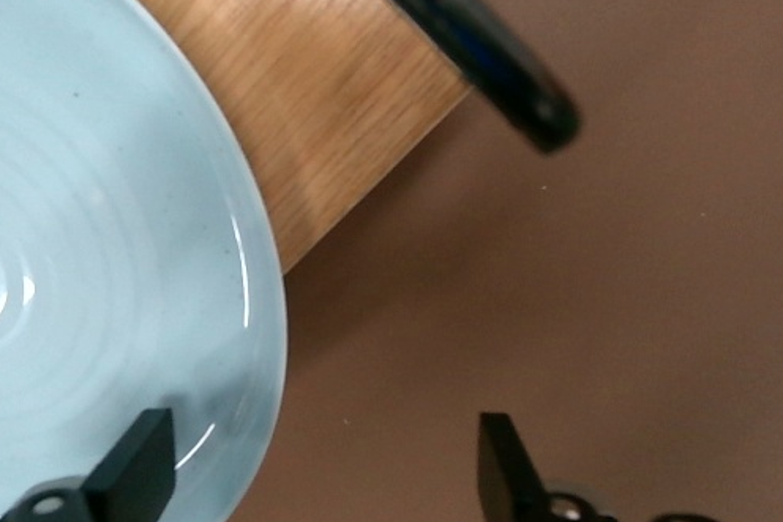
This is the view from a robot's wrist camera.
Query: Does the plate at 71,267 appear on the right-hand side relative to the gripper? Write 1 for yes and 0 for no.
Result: 0
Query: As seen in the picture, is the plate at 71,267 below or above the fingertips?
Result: above
